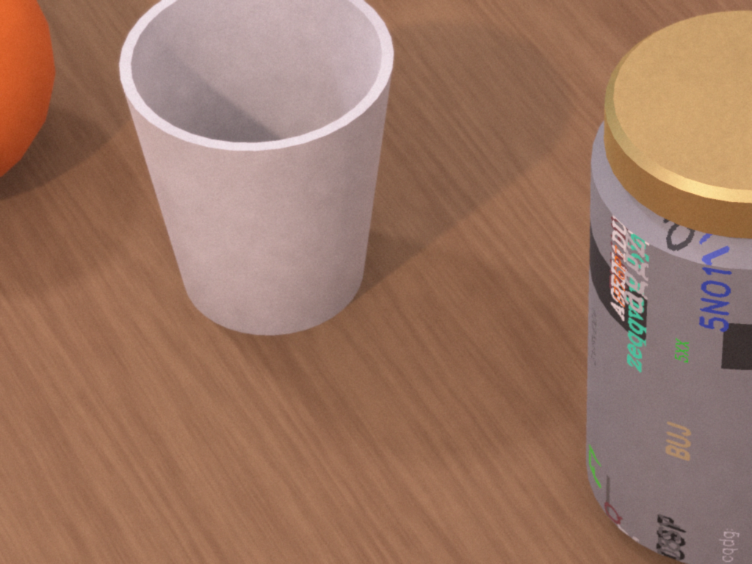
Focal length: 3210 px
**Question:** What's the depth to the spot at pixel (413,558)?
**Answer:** 81.6 cm.

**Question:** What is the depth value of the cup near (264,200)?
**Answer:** 82.8 cm.

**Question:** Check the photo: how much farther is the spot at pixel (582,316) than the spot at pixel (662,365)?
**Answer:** 11.6 cm.

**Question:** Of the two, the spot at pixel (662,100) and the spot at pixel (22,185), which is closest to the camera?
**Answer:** The spot at pixel (662,100).

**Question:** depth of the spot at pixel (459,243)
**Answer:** 89.7 cm.

